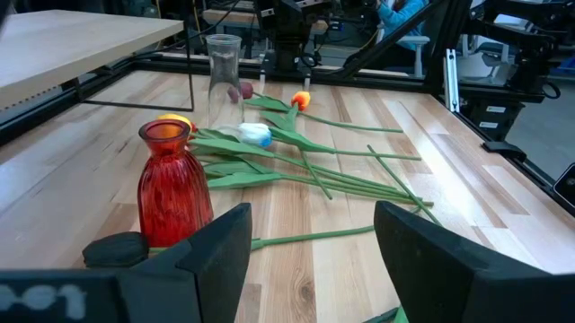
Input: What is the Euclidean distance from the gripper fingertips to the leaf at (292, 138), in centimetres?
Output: 28.8 centimetres.
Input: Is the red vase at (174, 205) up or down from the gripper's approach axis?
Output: Down.
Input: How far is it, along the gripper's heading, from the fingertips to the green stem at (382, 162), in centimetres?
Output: 28.7 centimetres.
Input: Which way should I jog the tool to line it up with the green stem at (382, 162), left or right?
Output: Right.
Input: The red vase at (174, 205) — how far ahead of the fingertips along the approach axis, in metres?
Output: 0.111 metres.
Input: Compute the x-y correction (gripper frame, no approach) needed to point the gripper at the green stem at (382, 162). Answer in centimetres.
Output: Right by 11.9 centimetres, then down by 8.2 centimetres.
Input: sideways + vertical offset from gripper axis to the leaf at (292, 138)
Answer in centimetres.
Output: Left by 0.7 centimetres, then down by 4.6 centimetres.
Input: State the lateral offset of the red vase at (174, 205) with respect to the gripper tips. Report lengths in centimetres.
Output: Left by 10.3 centimetres.
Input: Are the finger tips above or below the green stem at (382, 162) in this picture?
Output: Below.
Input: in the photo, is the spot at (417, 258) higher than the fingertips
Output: No.
